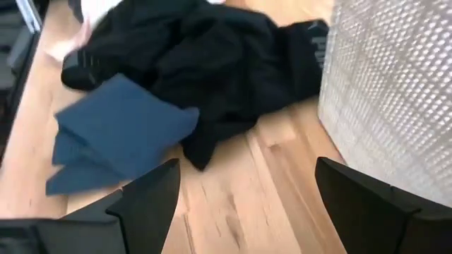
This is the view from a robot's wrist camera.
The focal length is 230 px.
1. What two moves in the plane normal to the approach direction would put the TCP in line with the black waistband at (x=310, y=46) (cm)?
right: 8.1 centimetres; up: 5.1 centimetres
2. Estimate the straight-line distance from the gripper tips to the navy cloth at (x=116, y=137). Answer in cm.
17.5 centimetres
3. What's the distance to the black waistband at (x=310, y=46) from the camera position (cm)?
27.3 centimetres
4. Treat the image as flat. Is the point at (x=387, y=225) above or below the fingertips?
below
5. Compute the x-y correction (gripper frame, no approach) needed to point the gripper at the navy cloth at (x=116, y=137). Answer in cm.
left: 12.7 centimetres; down: 3.4 centimetres
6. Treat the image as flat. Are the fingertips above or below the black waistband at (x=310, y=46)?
below
